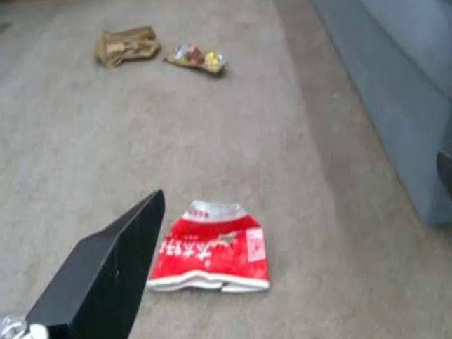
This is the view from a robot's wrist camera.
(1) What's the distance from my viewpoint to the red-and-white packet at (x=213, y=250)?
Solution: The camera is 49.6 cm from the red-and-white packet at (x=213, y=250).
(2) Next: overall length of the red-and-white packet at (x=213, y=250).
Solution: I'd say 15.0 cm.
